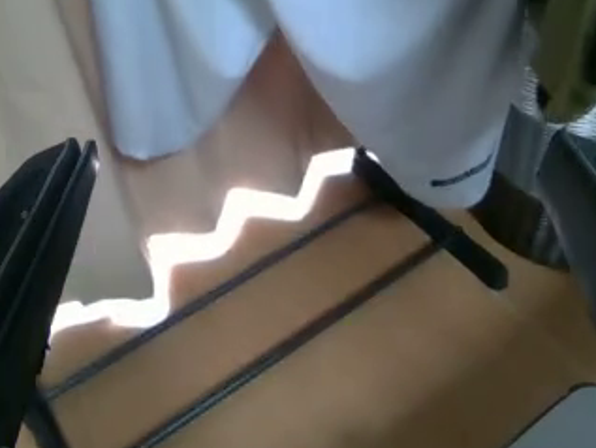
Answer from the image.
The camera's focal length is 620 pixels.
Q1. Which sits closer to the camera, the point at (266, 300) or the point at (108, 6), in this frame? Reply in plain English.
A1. Of the point at (266, 300) and the point at (108, 6), the shallower in depth is the point at (108, 6).

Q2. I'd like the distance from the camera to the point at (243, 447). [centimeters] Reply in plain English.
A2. From the lens, the point at (243, 447) is about 93.9 cm away.

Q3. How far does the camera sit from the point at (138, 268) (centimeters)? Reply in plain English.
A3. From the viewpoint of this photo, the point at (138, 268) is 100.1 cm away.

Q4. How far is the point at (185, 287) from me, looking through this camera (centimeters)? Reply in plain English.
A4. From the viewpoint of this photo, the point at (185, 287) is 111.5 cm away.

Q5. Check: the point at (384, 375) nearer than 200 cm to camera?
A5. yes

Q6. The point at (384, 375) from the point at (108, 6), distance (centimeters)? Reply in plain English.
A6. A straight line from the point at (384, 375) to the point at (108, 6) would be 67.9 cm long.

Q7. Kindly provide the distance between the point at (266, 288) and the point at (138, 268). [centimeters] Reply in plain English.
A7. A straight line from the point at (266, 288) to the point at (138, 268) would be 23.4 cm long.

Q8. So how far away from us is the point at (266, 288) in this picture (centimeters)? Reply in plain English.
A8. The point at (266, 288) lies at roughly 111.1 cm from the camera.

